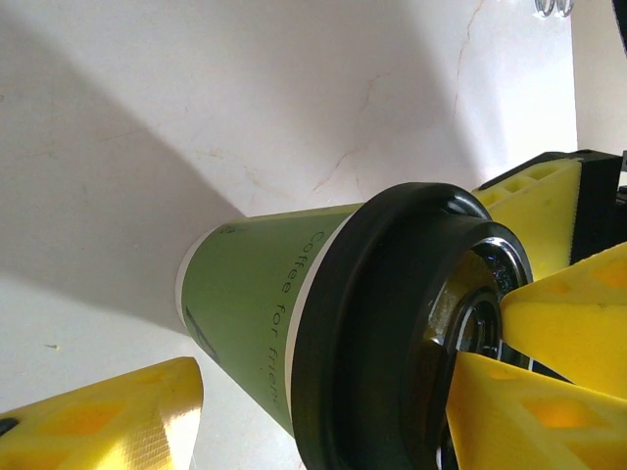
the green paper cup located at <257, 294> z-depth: 11 centimeters.
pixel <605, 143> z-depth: 56 centimeters.
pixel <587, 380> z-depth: 10 centimeters.
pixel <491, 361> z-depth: 9 centimeters.
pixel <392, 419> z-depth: 7 centimeters.
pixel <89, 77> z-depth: 14 centimeters.
